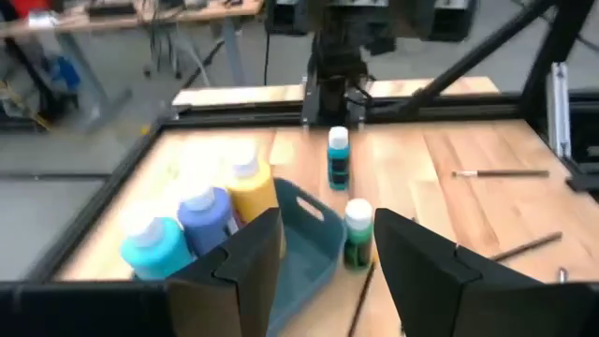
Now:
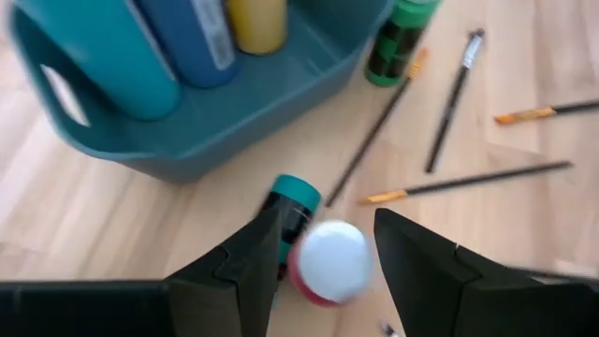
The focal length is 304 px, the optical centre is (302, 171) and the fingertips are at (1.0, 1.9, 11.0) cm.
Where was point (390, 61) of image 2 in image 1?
[357, 258]
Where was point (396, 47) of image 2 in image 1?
[357, 250]
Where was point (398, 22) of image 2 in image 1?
[353, 240]
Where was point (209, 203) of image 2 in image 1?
out of view
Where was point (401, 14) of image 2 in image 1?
[353, 237]
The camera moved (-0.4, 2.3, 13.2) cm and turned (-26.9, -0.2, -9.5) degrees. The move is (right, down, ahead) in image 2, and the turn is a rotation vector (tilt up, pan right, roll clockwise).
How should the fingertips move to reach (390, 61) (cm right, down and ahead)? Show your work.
Match in image 1: (357, 258)
Lens distortion: small
Corrected for the turn = (357, 258) rotated by (26.9, 0.2, 9.5) degrees = (354, 121)
Shift in y = 121 - 61 = 60 px
Pixels from centre = 121 - 171 = -50 px
Depth = (focal length * move down - pixels from centre * move ahead) / shift = (304 * 2.3 - (-50) * 13.2) / 60 = (699.2 - (-660)) / 60 = 1359.2 / 60 = 22.7 cm
Right of the camera = (x - centre x) * depth / focal length = (390 - 302) * 22.7 / 304 = 6.6 cm
Down from the camera = (y - centre y) * depth / focal length = (61 - 171) * 22.7 / 304 = -8.2 cm
From the fingertips = (right, down, depth) - fingertips = (6.6, -8.2, 22.7) - (1.0, 1.9, 11.0) = (5.6, -10.1, 11.7) cm
Would closing now pinch that exact spot? no
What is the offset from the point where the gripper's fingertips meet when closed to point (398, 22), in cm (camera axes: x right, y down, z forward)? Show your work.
Match in image 1: (353, 240)
Lens distortion: small
Corrected for the turn = (353, 240) rotated by (26.9, 0.2, 9.5) degrees = (354, 103)
Shift in y = 103 - 22 = 81 px
Pixels from centre = 103 - 171 = -68 px
Depth = (focal length * move down - pixels from centre * move ahead) / shift = (304 * 2.3 - (-68) * 13.2) / 81 = (699.2 - (-897.6)) / 81 = 1596.8 / 81 = 19.7 cm
Right of the camera = (x - centre x) * depth / focal length = (398 - 302) * 19.7 / 304 = 6.2 cm
Down from the camera = (y - centre y) * depth / focal length = (22 - 171) * 19.7 / 304 = -9.7 cm
From the fingertips = (right, down, depth) - fingertips = (6.2, -9.7, 19.7) - (1.0, 1.9, 11.0) = (5.2, -11.6, 8.7) cm
Would closing now pinch that exact spot? no
